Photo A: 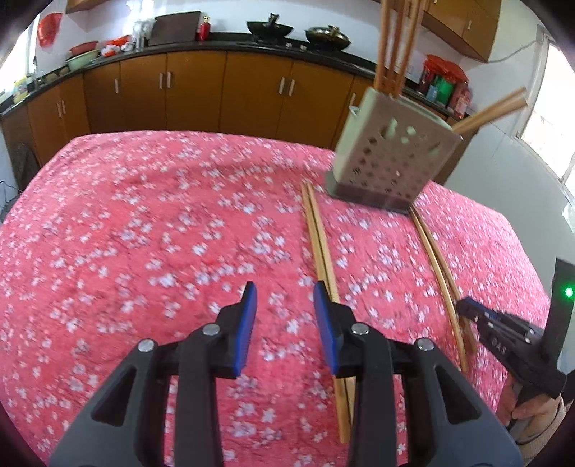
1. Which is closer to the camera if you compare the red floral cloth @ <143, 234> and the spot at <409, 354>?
the spot at <409, 354>
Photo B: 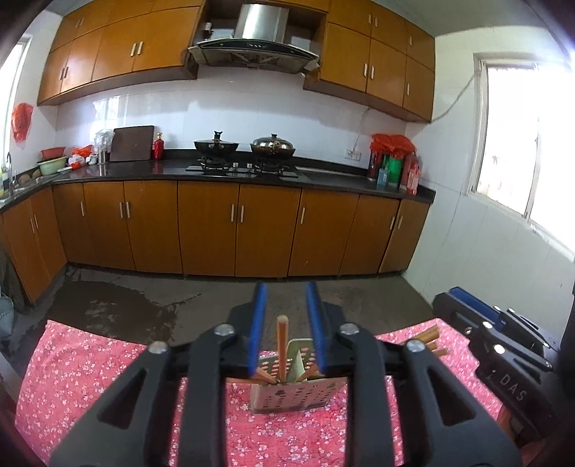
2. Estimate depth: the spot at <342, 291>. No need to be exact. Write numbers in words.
one thousand six hundred twenty-nine millimetres
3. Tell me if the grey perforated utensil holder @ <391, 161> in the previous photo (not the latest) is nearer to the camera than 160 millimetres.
no
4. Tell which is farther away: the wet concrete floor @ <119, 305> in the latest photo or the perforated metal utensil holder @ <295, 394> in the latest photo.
the wet concrete floor
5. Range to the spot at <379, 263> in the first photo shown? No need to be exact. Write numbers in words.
two hundred fourteen millimetres
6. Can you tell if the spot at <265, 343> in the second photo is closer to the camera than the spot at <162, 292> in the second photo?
yes
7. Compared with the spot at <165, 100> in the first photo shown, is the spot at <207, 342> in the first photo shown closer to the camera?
yes
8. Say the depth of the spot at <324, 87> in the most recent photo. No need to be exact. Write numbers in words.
one thousand four hundred three millimetres
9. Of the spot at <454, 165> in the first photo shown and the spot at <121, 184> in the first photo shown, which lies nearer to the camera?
the spot at <121, 184> in the first photo shown
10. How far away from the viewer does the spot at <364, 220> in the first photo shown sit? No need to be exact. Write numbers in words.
two hundred fifty-three millimetres
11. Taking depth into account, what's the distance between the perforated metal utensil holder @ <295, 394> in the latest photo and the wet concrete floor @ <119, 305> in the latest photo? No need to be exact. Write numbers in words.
one thousand four hundred eighteen millimetres
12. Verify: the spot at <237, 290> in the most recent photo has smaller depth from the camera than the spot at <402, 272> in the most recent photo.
yes
